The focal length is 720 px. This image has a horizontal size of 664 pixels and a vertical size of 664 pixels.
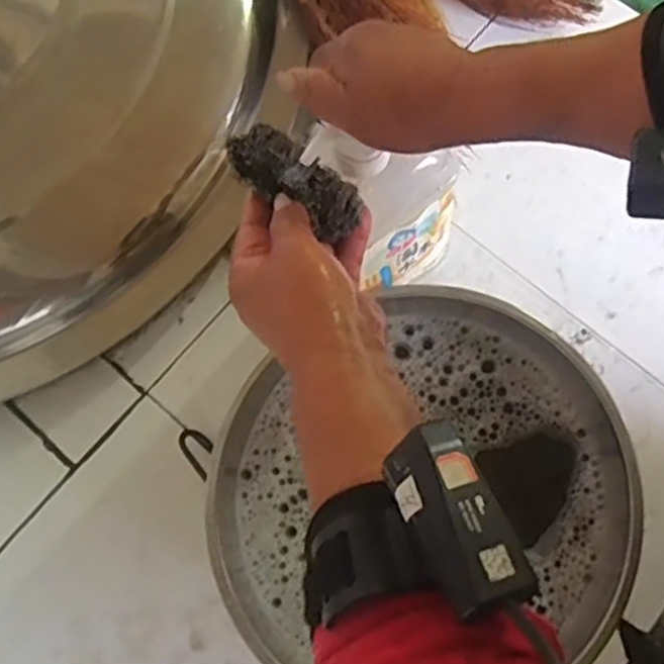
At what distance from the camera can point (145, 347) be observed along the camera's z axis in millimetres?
674

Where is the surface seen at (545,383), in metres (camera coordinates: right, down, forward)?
(0.178, 0.040, 0.586)

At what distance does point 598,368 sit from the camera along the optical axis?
2.059 feet

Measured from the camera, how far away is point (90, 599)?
0.62 metres

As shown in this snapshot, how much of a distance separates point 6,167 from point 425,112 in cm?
42.1

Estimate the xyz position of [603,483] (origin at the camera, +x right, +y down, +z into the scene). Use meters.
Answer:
(0.216, 0.117, 0.560)

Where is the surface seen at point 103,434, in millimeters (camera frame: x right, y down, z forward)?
(-197, 86, 658)

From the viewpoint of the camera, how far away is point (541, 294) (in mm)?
640

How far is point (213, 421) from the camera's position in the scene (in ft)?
2.15

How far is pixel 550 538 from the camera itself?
1.834 ft

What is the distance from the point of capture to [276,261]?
374mm

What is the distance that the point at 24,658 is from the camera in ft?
2.02

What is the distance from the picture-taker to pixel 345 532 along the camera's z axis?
11.78 inches

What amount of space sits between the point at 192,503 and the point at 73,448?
0.12 metres

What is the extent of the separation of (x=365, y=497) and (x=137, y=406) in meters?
0.40
